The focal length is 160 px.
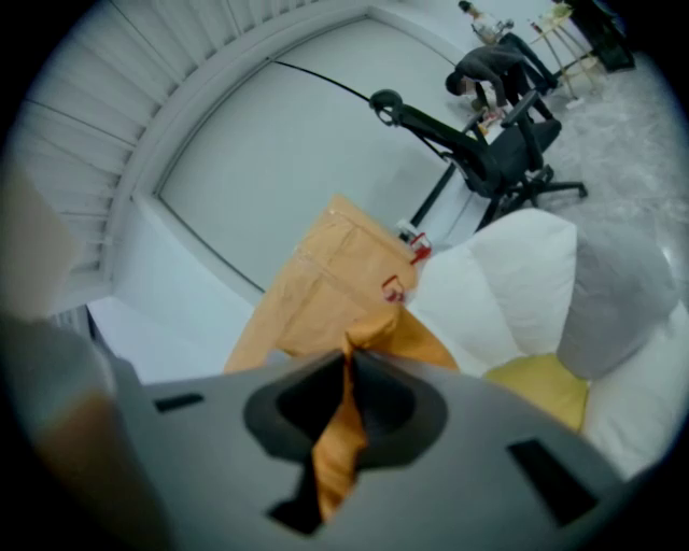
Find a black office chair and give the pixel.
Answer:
[495, 151]

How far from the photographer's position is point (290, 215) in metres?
1.06

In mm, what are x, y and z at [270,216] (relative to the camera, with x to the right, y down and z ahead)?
(-543, -380, 1049)

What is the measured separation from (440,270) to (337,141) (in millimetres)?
1179

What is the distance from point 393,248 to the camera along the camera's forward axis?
2.914ft

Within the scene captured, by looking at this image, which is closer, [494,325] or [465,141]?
[494,325]

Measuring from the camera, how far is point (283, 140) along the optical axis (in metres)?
0.97

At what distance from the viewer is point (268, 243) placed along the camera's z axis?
1.07 m

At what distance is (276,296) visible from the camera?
2.854 feet

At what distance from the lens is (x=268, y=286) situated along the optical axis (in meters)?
1.11

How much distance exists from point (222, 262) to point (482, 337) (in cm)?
149.2

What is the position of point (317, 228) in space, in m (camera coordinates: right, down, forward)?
(-0.167, -0.228, 0.855)

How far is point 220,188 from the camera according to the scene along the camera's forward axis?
3.219 ft

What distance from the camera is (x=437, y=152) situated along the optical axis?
107.1cm

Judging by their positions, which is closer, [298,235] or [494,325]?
[494,325]

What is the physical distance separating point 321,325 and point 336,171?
103.4 centimetres

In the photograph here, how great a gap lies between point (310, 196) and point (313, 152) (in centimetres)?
34.5

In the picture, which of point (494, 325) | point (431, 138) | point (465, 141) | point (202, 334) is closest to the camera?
point (494, 325)
